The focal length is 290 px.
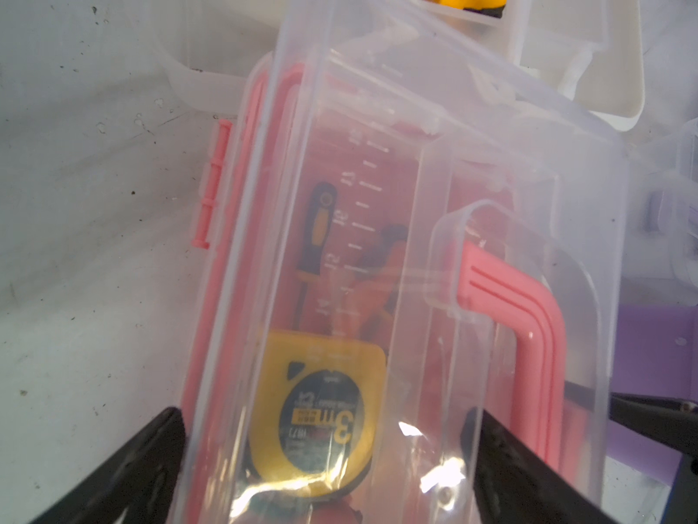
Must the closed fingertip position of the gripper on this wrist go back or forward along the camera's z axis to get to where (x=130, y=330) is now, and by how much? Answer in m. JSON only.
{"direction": "forward", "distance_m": 0.060}

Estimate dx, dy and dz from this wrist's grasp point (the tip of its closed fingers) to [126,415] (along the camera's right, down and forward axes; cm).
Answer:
(-11.7, 3.0, 5.9)

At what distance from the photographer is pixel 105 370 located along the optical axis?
0.151 m

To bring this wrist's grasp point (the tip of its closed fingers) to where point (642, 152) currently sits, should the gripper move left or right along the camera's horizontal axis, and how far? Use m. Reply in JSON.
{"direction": "right", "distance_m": 0.342}

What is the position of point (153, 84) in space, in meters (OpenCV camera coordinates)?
(-0.115, -0.097, 0.162)

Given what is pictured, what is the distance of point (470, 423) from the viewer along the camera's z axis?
0.092 metres

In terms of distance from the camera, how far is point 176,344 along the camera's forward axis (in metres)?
0.165

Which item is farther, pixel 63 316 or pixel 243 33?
pixel 243 33

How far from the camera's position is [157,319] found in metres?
0.161

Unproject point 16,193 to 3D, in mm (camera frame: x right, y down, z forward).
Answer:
(-170, -33, 137)

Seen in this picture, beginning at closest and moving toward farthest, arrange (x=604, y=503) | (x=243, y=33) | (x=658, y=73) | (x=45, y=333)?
(x=45, y=333), (x=243, y=33), (x=604, y=503), (x=658, y=73)

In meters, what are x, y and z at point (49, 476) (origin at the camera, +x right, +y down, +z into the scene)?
(-0.154, 0.103, 0.140)

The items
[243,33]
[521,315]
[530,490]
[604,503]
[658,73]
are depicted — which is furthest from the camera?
[658,73]

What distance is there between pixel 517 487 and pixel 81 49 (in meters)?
0.257

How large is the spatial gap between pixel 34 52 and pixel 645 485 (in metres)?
0.616

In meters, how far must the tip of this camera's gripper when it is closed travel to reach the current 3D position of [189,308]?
0.116

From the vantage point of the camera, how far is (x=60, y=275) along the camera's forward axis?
0.144 m

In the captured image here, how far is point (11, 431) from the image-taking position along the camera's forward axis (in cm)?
13.5

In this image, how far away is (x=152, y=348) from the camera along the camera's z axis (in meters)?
0.160

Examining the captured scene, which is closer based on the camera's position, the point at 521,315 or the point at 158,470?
the point at 158,470

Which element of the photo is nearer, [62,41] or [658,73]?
[62,41]

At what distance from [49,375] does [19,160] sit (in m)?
0.105

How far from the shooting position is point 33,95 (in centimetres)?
14.0

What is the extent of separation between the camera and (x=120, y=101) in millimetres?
156

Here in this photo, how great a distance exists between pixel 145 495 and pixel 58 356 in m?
0.120

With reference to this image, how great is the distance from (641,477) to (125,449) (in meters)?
0.484
